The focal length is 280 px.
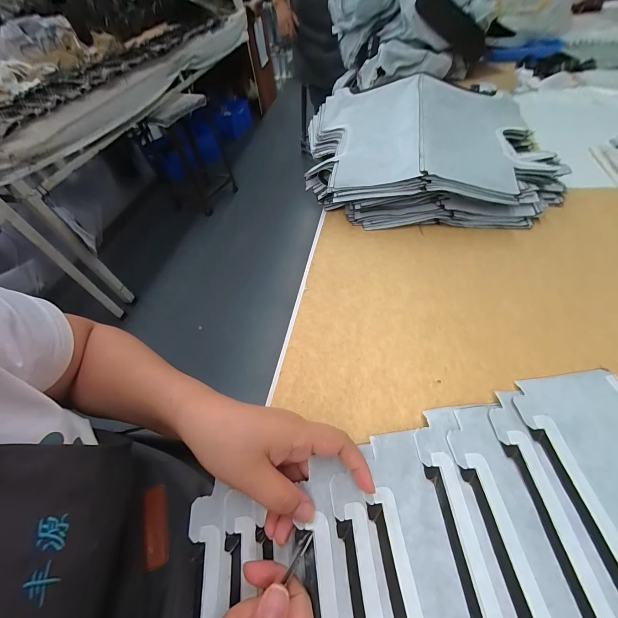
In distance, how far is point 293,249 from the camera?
180.5 centimetres

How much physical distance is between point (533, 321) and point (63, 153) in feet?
5.047

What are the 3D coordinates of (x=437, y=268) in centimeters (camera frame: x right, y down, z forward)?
(16.9, -5.4, 36.5)

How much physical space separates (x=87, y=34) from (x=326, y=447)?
8.752 ft

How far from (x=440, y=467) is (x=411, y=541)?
0.186 feet

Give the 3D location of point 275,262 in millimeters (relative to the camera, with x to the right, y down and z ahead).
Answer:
(-228, -323, 1916)

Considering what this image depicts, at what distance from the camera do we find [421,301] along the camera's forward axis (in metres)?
0.341

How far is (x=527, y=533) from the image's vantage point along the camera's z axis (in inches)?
7.96

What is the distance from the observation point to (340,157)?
44.3 centimetres

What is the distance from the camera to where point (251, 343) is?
7.243ft

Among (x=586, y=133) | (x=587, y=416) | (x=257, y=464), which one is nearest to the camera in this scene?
(x=257, y=464)

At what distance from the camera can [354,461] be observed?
0.205 meters

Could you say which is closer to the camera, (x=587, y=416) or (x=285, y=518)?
(x=285, y=518)

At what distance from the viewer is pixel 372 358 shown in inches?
11.84

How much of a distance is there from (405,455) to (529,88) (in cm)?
94.1

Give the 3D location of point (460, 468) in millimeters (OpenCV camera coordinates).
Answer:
(123, 129, 226)

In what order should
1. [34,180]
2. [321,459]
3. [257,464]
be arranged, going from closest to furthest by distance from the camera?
[257,464] → [321,459] → [34,180]

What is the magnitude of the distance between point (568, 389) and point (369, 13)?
96.7 centimetres

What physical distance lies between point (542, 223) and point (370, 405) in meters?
0.373

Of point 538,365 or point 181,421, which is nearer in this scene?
point 181,421

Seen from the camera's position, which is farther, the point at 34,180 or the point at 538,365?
the point at 34,180

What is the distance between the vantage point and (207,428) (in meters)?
0.197

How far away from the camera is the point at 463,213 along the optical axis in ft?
1.315
